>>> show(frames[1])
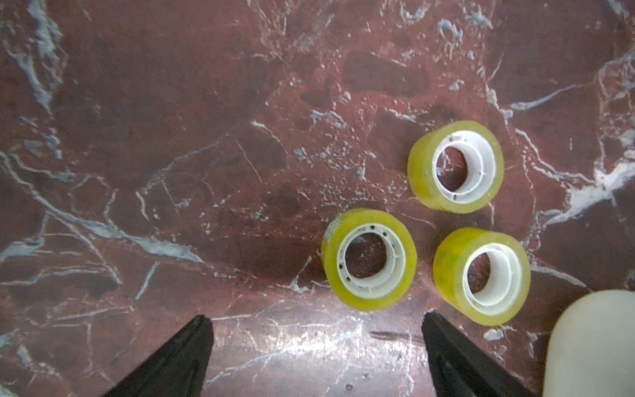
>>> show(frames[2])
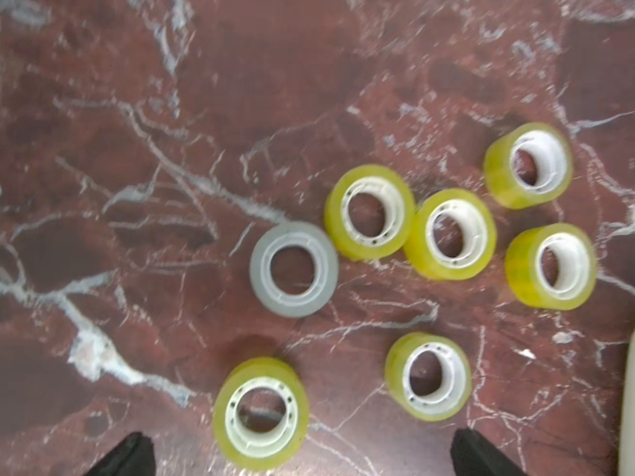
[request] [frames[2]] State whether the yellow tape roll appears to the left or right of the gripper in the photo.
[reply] right
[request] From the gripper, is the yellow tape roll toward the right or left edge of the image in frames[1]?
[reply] right
